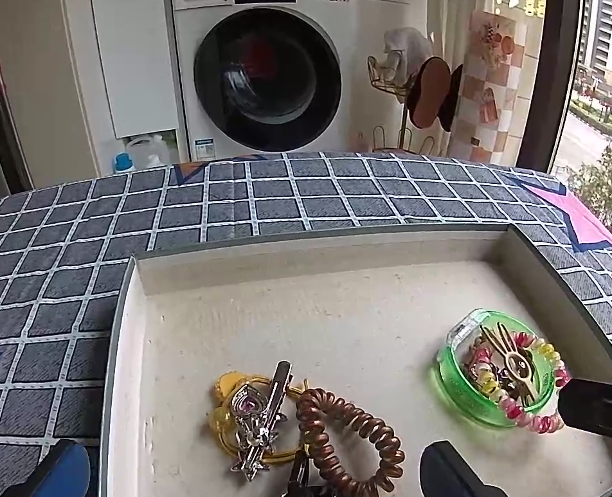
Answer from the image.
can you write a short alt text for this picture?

a shallow tray of hair accessories sits on a checked cloth, with a front-loading washer behind it.

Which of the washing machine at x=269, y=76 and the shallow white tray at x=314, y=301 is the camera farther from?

The washing machine.

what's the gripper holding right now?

nothing, it looks empty

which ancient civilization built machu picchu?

the inca

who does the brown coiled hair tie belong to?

the photo doesn't show who owns it, so i can't tell.

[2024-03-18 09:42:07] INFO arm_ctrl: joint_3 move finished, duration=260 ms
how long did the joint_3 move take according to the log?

the joint_3 move took 260 ms.

